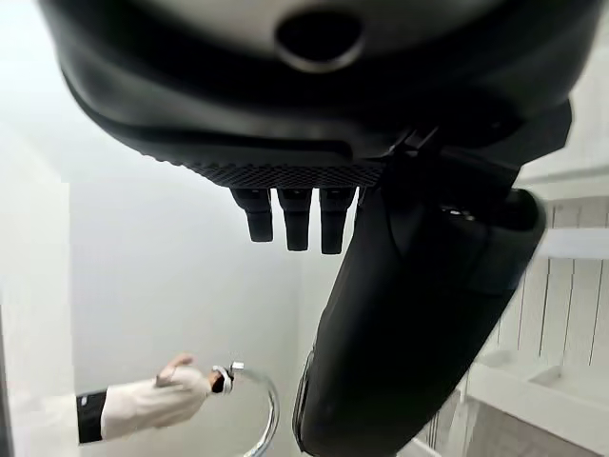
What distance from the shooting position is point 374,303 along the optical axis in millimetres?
69

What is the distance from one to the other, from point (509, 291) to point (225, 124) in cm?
7.1

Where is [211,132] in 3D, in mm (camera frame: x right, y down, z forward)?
(-23, -23, 63)

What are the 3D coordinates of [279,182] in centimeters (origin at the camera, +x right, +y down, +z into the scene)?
(-1.1, -1.7, 8.6)

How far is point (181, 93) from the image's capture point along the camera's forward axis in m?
0.055

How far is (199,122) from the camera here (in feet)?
0.199

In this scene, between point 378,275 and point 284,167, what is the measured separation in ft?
0.119

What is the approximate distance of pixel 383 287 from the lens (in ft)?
0.219

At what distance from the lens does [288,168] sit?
0.249 feet

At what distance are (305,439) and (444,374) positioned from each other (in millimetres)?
55

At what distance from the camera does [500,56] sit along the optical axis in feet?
0.158

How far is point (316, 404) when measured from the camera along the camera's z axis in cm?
8.7

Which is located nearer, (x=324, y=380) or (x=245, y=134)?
(x=245, y=134)

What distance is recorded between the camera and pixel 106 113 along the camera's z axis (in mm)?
61

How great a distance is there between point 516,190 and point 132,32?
0.078m

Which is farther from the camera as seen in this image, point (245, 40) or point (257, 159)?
point (257, 159)

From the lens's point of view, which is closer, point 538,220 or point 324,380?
point 538,220

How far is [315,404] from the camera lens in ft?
0.290

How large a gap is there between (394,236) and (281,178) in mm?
37

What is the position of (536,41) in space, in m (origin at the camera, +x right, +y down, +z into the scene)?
(0.036, -0.032, 0.046)
